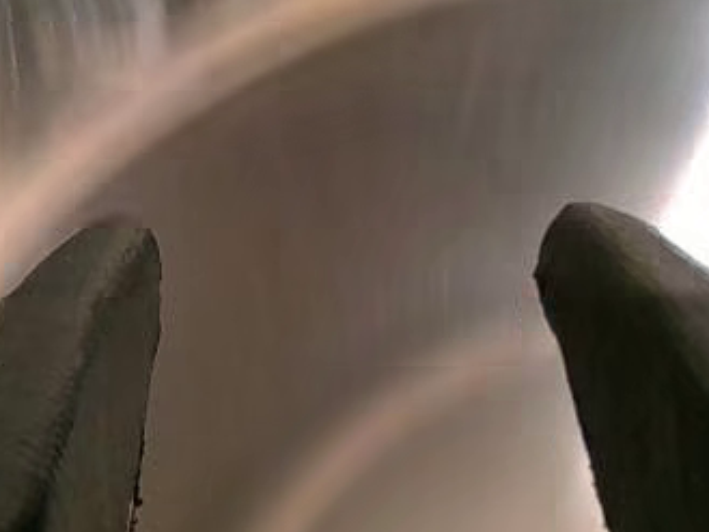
| viewer distance to the point at (447, 164) | 261 mm |
| viewer distance to the point at (619, 216) | 99 mm |
| viewer distance to the point at (192, 48) | 242 mm |
| viewer distance to the point at (108, 117) | 222 mm |
| viewer distance to the point at (580, 313) | 93 mm |
| viewer distance to the point at (576, 298) | 95 mm |
